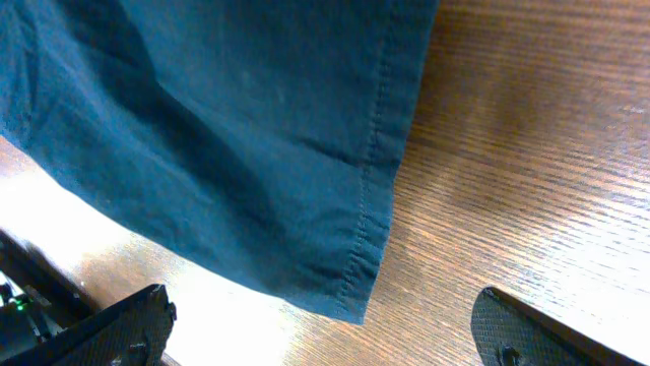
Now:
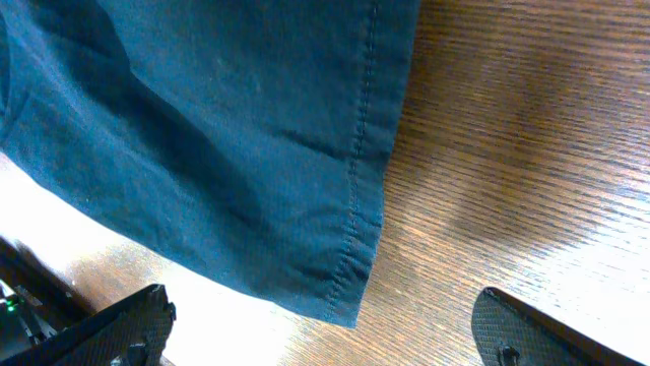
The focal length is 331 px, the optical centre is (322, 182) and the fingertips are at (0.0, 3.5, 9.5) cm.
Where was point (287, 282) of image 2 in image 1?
[299, 280]
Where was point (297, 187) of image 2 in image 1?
[311, 191]
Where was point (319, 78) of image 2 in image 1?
[337, 92]
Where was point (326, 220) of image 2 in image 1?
[337, 222]
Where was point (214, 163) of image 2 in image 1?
[234, 167]
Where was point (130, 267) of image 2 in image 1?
[141, 268]
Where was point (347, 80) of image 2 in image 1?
[363, 95]
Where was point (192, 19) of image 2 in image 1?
[222, 36]
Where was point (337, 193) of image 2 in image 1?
[349, 197]
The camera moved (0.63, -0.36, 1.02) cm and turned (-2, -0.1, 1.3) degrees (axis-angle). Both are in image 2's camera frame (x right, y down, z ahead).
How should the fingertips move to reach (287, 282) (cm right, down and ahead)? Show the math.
Same point in image 1: (299, 280)
Lens distortion: small
Without the rotation = (299, 280) rotated by (2, 0.1, -1.3) degrees = (302, 268)
Disparity in x = 302 − 287 = 15 px
Pixels from centre = 302 − 322 = -20 px
Depth = (focal length × move right − pixels from centre × move ahead) / disparity = (331 × 0.63 − (-20) × 1.02) / 15 = (208.53 − (-20.4)) / 15 = 228.93 / 15 = 15.3 cm
Right of the camera = (x − centre x) × depth / focal length = (287 − 322) × 15.3 / 331 = -1.6 cm
Down from the camera = (y − centre y) × depth / focal length = (282 − 182) × 15.3 / 331 = 4.6 cm
Offset = (right, down, depth) − fingertips = (-1.6, 4.6, 15.3) − (0.0, 3.5, 9.5) = (-1.6, 1.1, 5.8) cm
Between the fingers? no
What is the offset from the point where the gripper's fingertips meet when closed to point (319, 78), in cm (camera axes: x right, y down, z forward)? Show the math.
Same point in image 1: (337, 92)
Lens distortion: small
Without the rotation = (337, 92) rotated by (2, 0.1, -1.3) degrees = (336, 79)
Disparity in x = 336 − 319 = 17 px
Pixels from centre = 336 − 322 = 14 px
Depth = (focal length × move right − pixels from centre × move ahead) / disparity = (331 × 0.63 − 14 × 1.02) / 17 = (208.53 − 14.28) / 17 = 194.25 / 17 = 11.4 cm
Right of the camera = (x − centre x) × depth / focal length = (319 − 322) × 11.4 / 331 = -0.1 cm
Down from the camera = (y − centre y) × depth / focal length = (78 − 182) × 11.4 / 331 = -3.6 cm
Offset = (right, down, depth) − fingertips = (-0.1, -3.6, 11.4) − (0.0, 3.5, 9.5) = (-0.1, -7.1, 1.9) cm
Between the fingers? no
